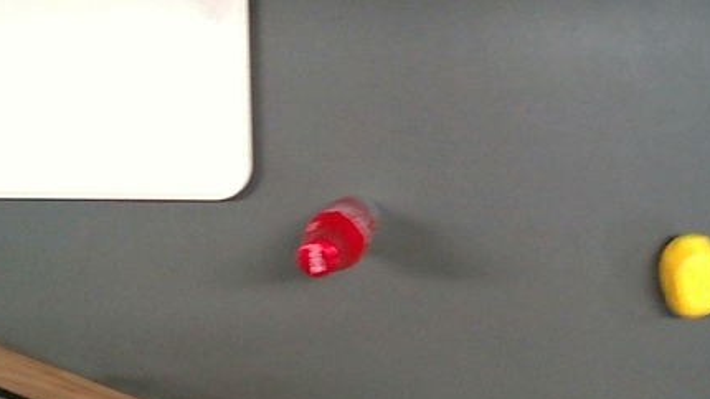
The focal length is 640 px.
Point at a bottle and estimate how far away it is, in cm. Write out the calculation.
Pixel: (337, 238)
Endpoints: (309, 223), (363, 253)
Apparent size = √((363 - 309)² + (253 - 223)²) = 62 px
Real size ≈ 4.8 cm
Distance = focal length · real size / apparent size = 640 · 4.8 / 62 = 49.5 cm
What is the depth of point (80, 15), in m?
0.611
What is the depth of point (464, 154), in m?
0.618
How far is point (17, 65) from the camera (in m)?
0.618
